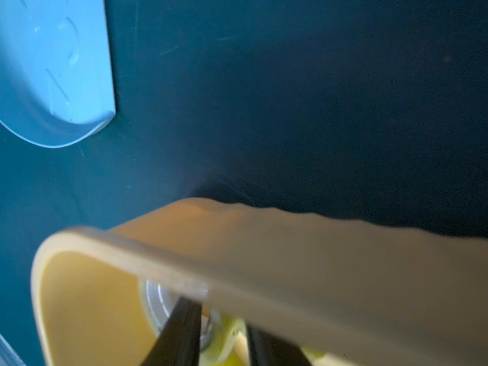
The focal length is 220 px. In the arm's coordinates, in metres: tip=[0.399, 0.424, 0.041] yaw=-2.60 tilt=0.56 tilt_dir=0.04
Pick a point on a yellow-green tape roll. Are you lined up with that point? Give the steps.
Yellow-green tape roll: at (221, 348)
Spot straight below the gripper: (239, 272)
Offset right in the image ≈ 0.001 m
Offset up in the image ≈ -0.023 m
Image right, in the arm's axes = (cos(yaw), sin(yaw)) = (cos(-2.60), sin(-2.60)) = (-0.857, -0.516)
Image up, in the arm's axes = (-sin(yaw), cos(yaw)) = (0.516, -0.857)
Move = offset right × image right + offset up × image up = 0.001 × (-0.857, -0.516) + (-0.023) × (0.516, -0.857) = (-0.013, 0.019) m
New position = tip + move = (0.399, 0.424) + (-0.013, 0.019) = (0.386, 0.443) m
Length of the move = √((-0.013)² + 0.019²) = 0.023 m
Lined up (within 0.02 m)? 0.023 ≥ 0.02, so no
